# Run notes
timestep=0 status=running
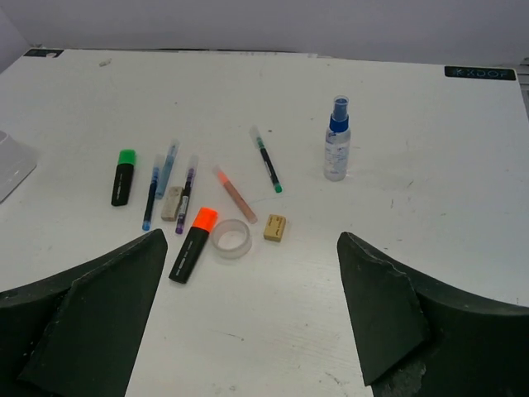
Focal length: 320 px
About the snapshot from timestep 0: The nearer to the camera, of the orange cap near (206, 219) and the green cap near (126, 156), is the orange cap.
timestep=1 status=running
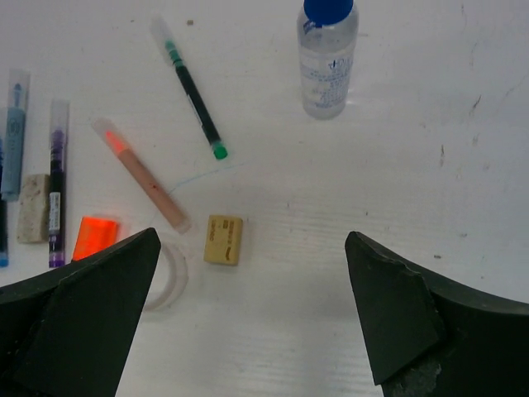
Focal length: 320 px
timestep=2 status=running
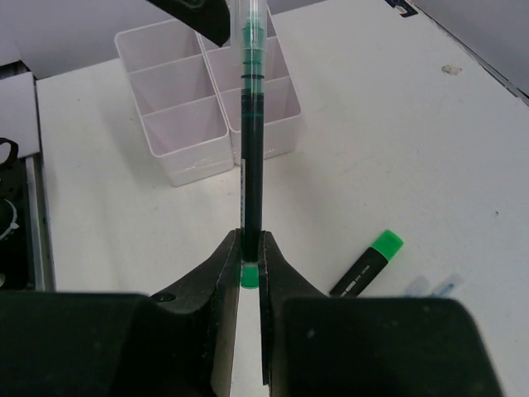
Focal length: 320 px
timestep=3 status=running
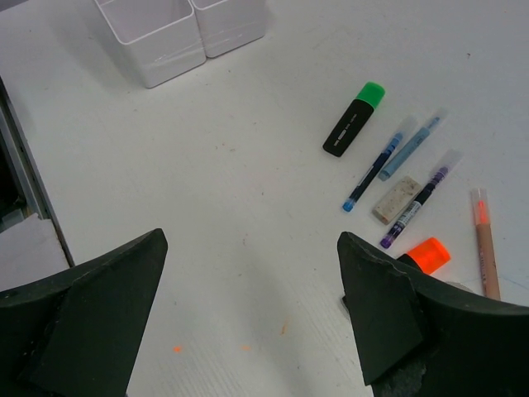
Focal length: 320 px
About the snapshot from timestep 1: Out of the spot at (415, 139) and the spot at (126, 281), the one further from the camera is the spot at (415, 139).
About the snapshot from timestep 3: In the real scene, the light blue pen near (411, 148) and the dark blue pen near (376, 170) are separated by 47mm, point to point.
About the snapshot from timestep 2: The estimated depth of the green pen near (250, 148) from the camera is 140mm.
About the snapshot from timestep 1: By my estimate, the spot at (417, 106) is 228mm from the camera.
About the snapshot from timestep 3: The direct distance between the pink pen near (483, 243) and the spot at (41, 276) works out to 432mm.
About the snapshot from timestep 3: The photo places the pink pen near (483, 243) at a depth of 301mm.
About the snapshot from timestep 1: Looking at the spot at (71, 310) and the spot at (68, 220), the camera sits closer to the spot at (71, 310).
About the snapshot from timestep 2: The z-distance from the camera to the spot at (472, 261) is 375mm.
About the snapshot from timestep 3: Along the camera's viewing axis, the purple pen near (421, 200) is 324mm out.
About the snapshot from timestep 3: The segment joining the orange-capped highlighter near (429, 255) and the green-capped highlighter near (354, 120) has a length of 165mm.
